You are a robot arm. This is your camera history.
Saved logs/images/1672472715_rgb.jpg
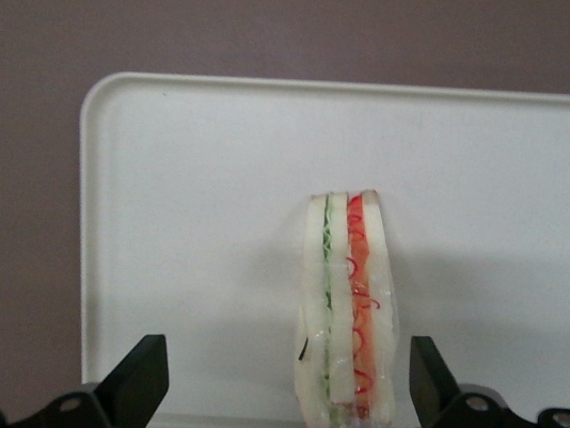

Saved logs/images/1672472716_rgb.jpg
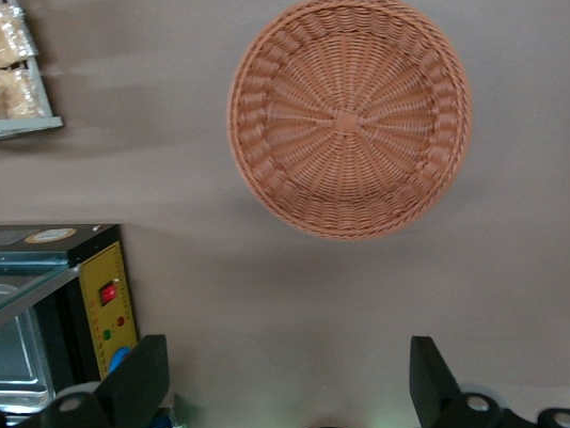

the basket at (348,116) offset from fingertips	right by 47 mm, up by 108 mm and forward by 399 mm
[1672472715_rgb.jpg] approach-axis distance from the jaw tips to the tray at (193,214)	136 mm
